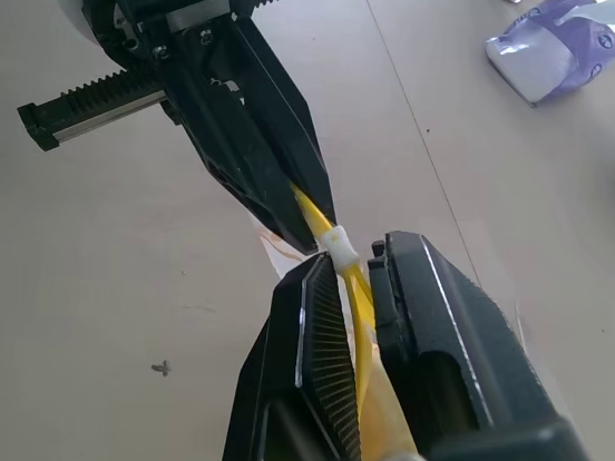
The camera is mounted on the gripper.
<question>Work out how far the spot at pixel <227, 80> is from the camera's viewpoint. In centimeters, please. Tell me briefly.</question>
<answer>Maybe 12.4 cm.</answer>
<question>From the camera's point of view, is the spot at pixel <612, 366> more than 46 cm away? Reply YES or NO.</question>
<answer>NO</answer>
<question>What's the camera's distance to the spot at pixel <294, 388>? In centimeters, please. Tell me briefly.</question>
<answer>I'd estimate 6.2 cm.</answer>
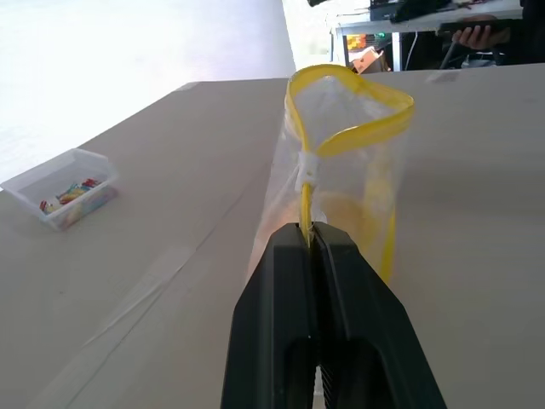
<question>Work out how far the spot at pixel <55, 189> is from the camera's viewpoint. In centimeters, please. Tell me briefly.</question>
<answer>Maybe 46.3 cm.</answer>
<question>From the camera's point of view, is the spot at pixel <107, 276> more than 10 cm away? Reply YES or NO.</question>
<answer>YES</answer>
<question>What's the camera's distance to the spot at pixel <140, 353>? In centimeters, please. Tell me briefly.</question>
<answer>I'd estimate 24.0 cm.</answer>
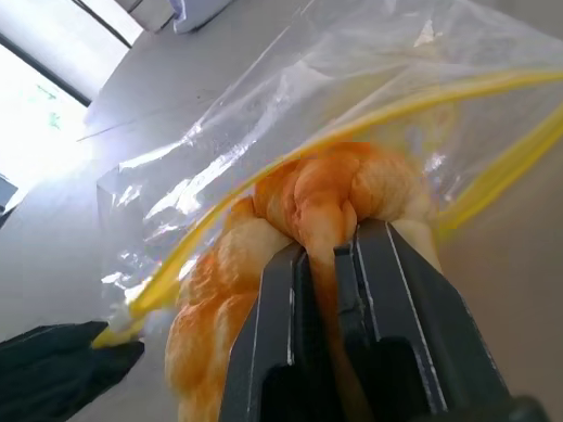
<question>Work out how far the spot at pixel <335, 391> is from the camera's viewpoint. In centimeters, please. Tell me briefly.</question>
<answer>Maybe 7.1 cm.</answer>
<question>From the camera's point of view, is the spot at pixel <389, 158> more than 5.5 cm away? Reply YES or NO.</question>
<answer>YES</answer>
<question>What's the camera's distance to the spot at pixel <54, 368>? In centimeters, please. Tell me briefly.</question>
<answer>I'd estimate 14.8 cm.</answer>
